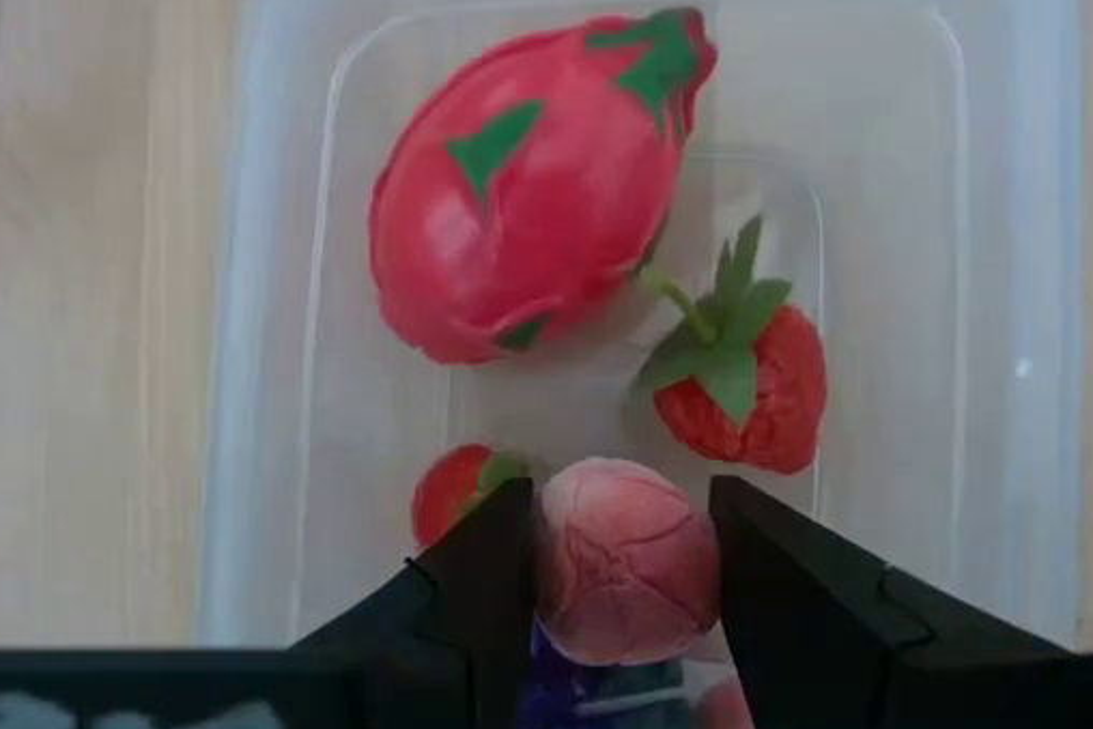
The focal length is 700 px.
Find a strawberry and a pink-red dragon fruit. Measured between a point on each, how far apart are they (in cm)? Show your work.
Strawberry: pixel (749, 383), depth ≈ 11.5 cm
Pink-red dragon fruit: pixel (532, 179), depth ≈ 10.9 cm
Gap across the image ≈ 4.8 cm
Depth gap = 11.5 − 10.9 = 0.6 cm
Distance = √(gap across the image² + depth gap²) = √(4.8² + 0.6²) = 4.8 cm
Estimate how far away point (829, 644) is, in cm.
6.7
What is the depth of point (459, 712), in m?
0.056
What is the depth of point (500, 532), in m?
0.083
